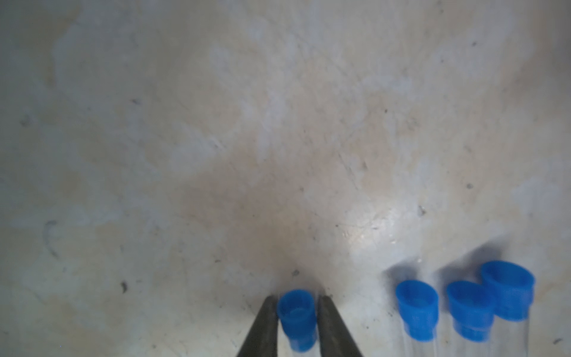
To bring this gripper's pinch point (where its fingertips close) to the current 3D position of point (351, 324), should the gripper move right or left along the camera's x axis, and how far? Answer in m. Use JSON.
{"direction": "right", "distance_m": 0.027}

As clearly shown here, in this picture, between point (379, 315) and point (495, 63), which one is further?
point (379, 315)

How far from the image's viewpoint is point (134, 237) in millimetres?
77

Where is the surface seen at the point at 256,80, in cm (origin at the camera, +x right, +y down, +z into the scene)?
(-1.1, -3.3, 6.4)

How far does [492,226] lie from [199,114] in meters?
0.119

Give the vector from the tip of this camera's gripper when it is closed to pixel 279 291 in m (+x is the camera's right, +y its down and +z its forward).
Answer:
(-0.005, -0.010, -0.011)

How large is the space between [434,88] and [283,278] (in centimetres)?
8.5

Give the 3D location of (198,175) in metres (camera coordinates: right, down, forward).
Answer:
(-0.034, -0.005, 0.071)

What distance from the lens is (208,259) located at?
80 mm

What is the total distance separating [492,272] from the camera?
0.083 meters

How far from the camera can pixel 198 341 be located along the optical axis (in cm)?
9.0

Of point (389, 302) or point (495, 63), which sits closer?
point (495, 63)

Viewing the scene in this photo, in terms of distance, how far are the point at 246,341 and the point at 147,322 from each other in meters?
0.053

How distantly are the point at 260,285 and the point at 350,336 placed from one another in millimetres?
38

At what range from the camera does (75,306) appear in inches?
3.28

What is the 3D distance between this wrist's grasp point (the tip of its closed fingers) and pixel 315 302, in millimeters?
14

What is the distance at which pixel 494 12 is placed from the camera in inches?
2.42

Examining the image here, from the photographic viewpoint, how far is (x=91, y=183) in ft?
0.232

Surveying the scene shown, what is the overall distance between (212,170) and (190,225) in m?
0.023

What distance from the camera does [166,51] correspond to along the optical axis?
0.202ft

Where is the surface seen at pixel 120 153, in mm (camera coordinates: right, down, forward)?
(-59, -11, 69)

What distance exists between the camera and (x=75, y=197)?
2.83 inches

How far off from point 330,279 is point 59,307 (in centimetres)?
11.4

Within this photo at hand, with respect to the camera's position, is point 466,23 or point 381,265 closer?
point 466,23
